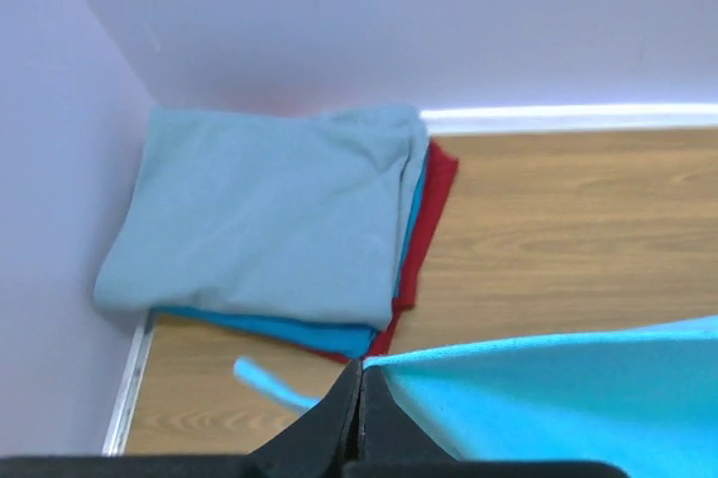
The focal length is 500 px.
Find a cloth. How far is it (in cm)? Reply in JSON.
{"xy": [261, 215], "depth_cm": 44.0}
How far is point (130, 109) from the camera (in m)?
0.516
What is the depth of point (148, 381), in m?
0.459
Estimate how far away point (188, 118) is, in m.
0.484
